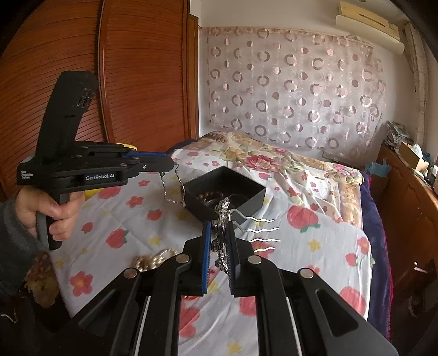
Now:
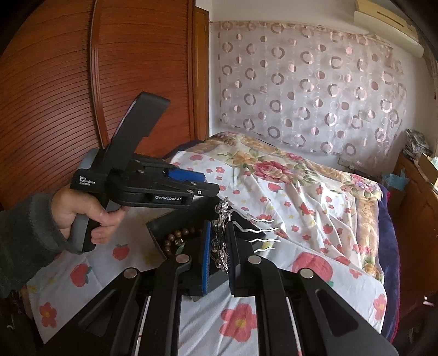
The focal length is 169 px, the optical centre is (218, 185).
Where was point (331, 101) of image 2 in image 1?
[313, 99]
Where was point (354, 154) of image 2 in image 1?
[337, 147]
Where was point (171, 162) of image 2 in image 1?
[171, 158]
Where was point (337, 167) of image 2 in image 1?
[321, 159]
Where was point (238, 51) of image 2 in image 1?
[226, 56]
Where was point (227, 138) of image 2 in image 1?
[219, 136]
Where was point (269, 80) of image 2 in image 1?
[255, 82]
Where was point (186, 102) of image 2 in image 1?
[181, 104]
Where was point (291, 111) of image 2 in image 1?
[277, 110]
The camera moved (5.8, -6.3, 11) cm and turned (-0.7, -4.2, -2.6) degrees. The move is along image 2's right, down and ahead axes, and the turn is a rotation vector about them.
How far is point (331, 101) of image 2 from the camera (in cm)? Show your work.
Same point in image 1: (313, 99)
Lens distortion: too large to triangulate
Depth ≈ 128.7 cm
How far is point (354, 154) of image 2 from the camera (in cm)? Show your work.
Same point in image 1: (337, 147)
Lens distortion: too large to triangulate
Depth ≈ 137.9 cm
